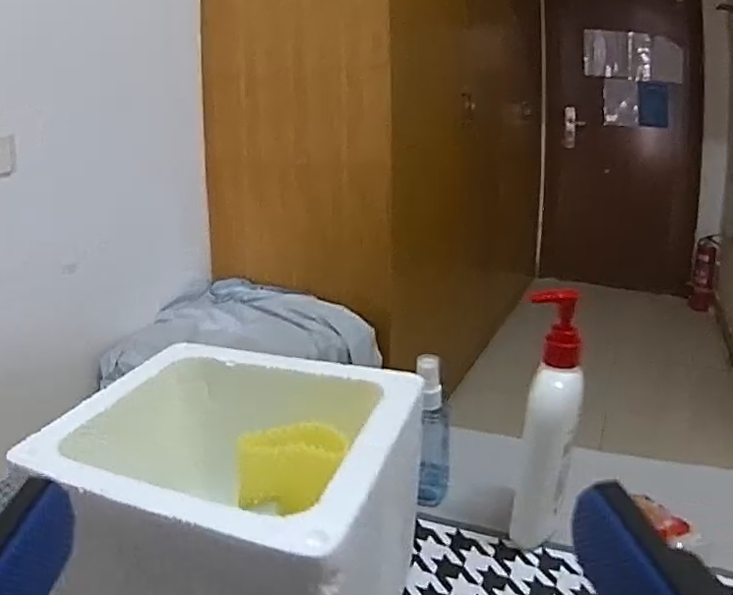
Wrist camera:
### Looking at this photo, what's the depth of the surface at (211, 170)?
Roughly 172.1cm from the viewpoint.

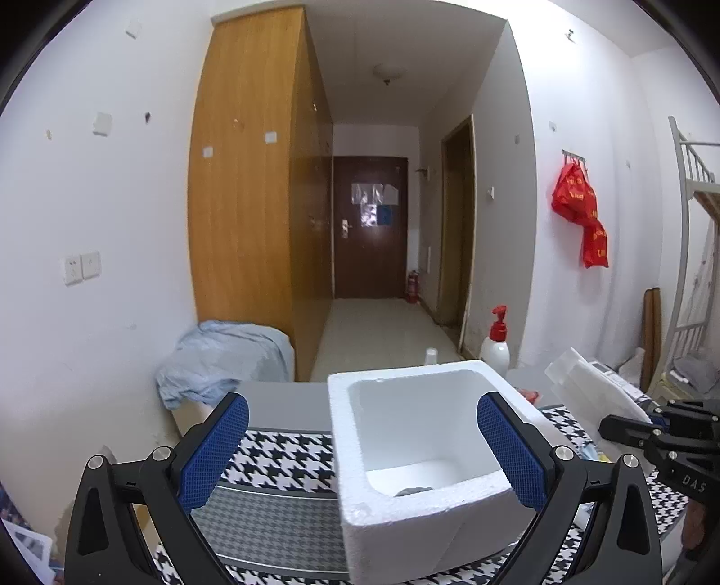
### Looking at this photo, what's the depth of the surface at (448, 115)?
Roughly 217.1cm from the viewpoint.

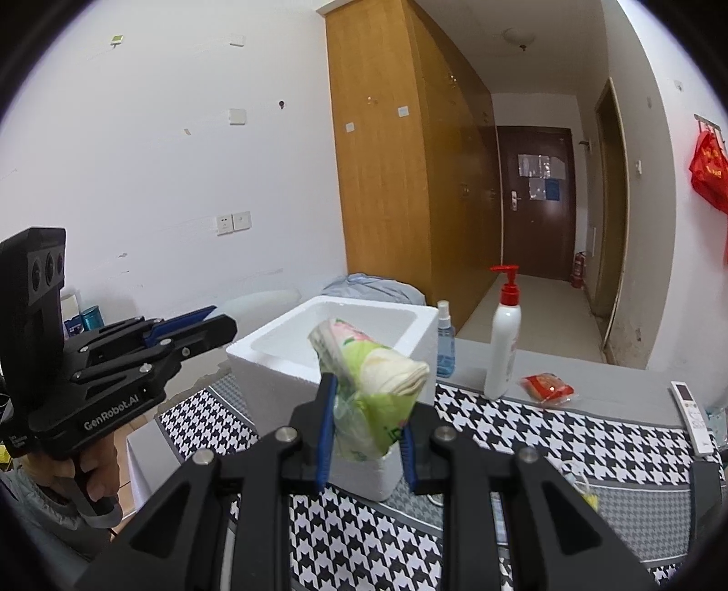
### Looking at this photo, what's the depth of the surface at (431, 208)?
Roughly 137.8cm from the viewpoint.

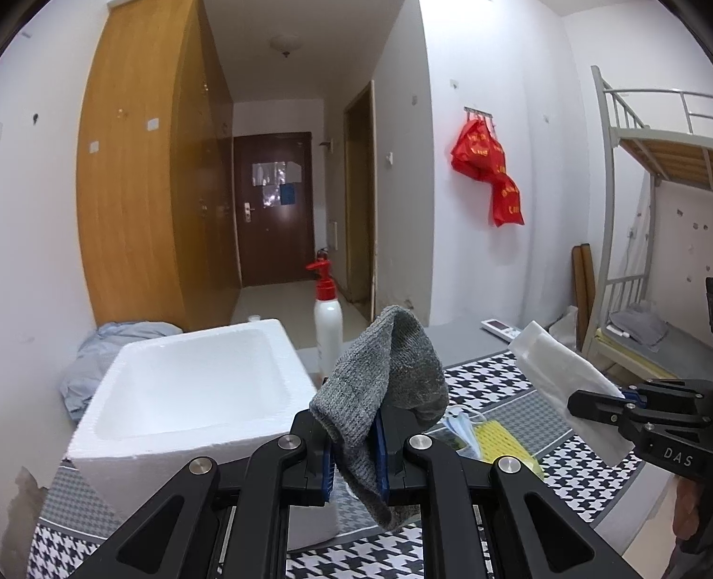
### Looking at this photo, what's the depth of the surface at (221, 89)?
Roughly 214.8cm from the viewpoint.

